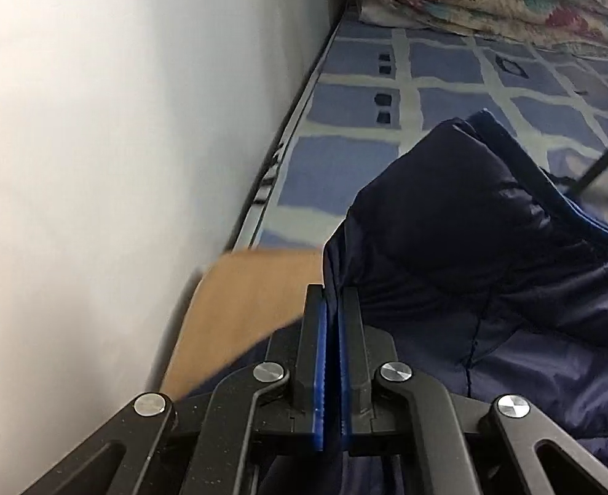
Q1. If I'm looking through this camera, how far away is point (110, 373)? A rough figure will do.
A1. 8 inches

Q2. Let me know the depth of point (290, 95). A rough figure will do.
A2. 19 inches

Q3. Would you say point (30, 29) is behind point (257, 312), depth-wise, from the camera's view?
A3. No

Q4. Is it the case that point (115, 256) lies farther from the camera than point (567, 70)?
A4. No

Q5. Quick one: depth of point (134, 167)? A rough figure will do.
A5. 8 inches

